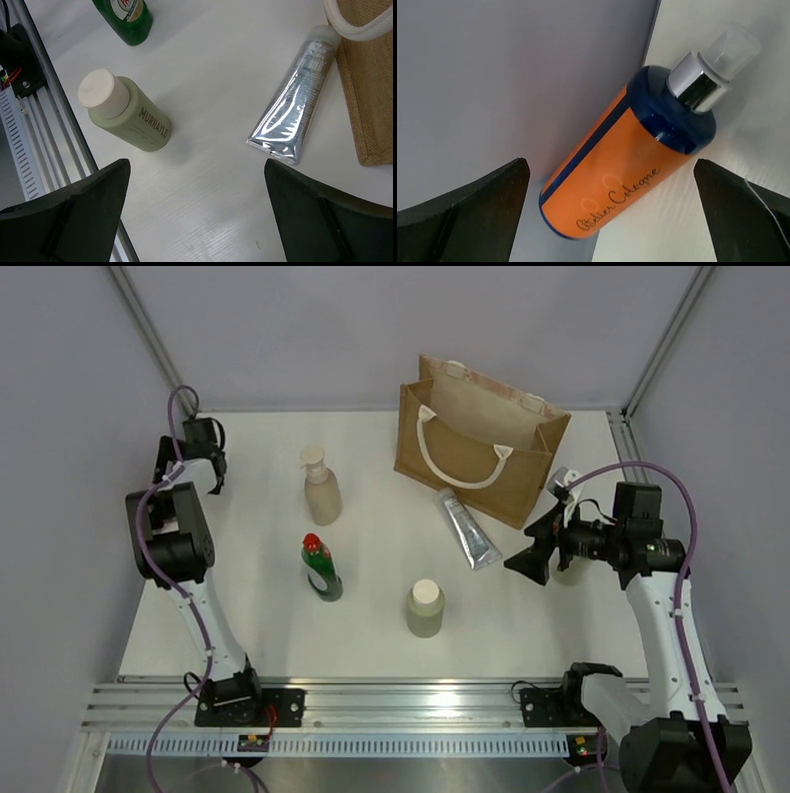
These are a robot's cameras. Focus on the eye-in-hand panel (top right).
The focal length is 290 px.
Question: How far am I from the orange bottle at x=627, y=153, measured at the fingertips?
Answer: 1.1 centimetres.

